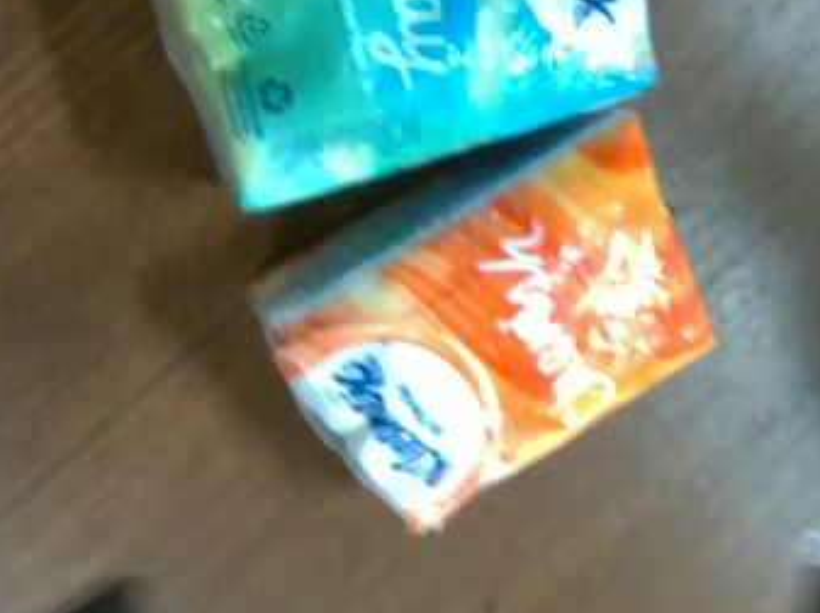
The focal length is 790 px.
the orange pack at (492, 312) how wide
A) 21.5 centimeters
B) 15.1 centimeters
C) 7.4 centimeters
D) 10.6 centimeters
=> C
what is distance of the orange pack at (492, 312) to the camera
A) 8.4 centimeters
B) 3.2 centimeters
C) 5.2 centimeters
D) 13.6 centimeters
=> D
